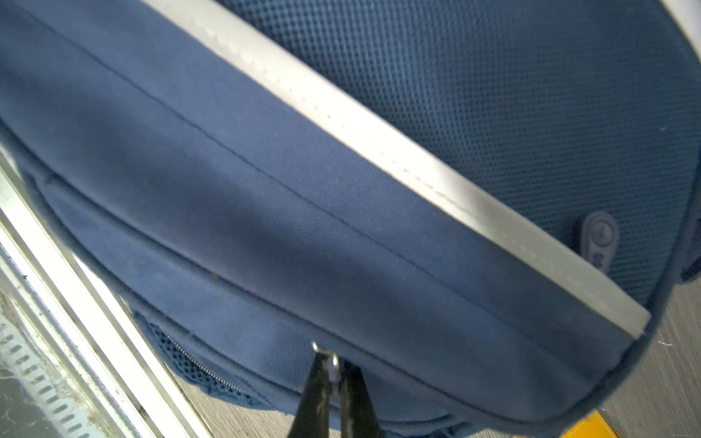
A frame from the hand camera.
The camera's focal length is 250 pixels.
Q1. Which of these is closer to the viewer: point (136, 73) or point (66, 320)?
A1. Point (136, 73)

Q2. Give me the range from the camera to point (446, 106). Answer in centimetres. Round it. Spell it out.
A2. Seven centimetres

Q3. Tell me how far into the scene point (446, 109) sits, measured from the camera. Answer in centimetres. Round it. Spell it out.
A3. Seven centimetres

